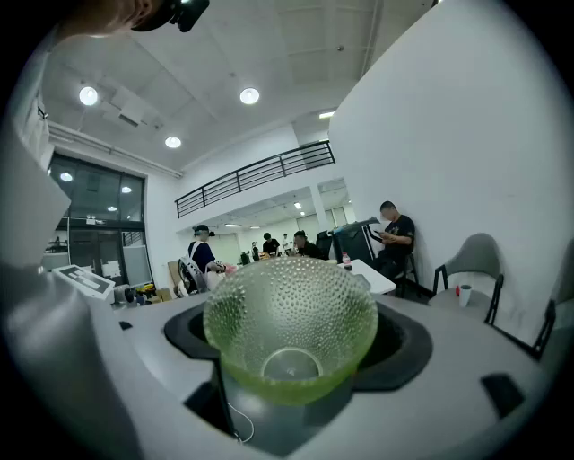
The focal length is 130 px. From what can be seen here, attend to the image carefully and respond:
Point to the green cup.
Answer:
[291, 322]

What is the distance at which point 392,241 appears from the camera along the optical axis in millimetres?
1371

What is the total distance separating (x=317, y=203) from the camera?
3629 millimetres

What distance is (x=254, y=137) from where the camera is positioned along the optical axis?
4.347m

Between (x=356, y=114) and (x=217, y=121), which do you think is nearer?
(x=356, y=114)

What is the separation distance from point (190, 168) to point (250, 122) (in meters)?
3.329

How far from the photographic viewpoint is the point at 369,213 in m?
2.428

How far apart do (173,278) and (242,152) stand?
5093 millimetres

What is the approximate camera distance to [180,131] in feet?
11.276

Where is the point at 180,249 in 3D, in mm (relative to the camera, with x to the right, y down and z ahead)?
(-4522, 944, 4580)

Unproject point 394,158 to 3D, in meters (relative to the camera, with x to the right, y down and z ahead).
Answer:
(1.254, -0.825, 1.315)

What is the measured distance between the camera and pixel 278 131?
4197 mm

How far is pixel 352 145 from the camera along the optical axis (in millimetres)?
2284

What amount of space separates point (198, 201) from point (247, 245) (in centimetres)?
393.1

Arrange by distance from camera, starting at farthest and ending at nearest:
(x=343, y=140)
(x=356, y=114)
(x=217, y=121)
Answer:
(x=217, y=121)
(x=343, y=140)
(x=356, y=114)

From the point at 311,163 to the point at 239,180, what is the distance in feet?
7.865

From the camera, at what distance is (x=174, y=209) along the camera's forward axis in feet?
15.190

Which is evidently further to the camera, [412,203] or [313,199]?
[313,199]
